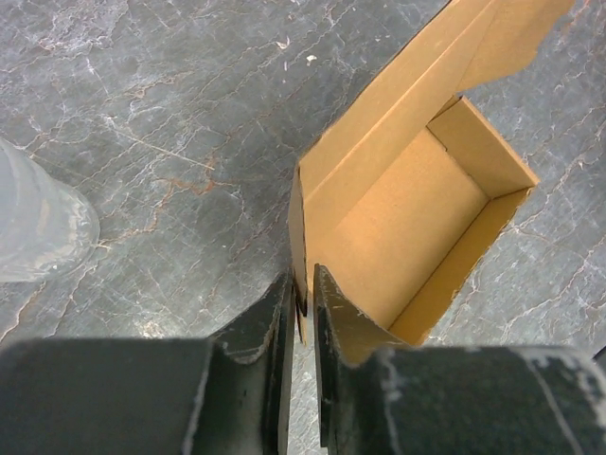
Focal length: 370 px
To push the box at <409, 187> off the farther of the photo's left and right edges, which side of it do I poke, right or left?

right

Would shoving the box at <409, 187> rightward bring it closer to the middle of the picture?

no

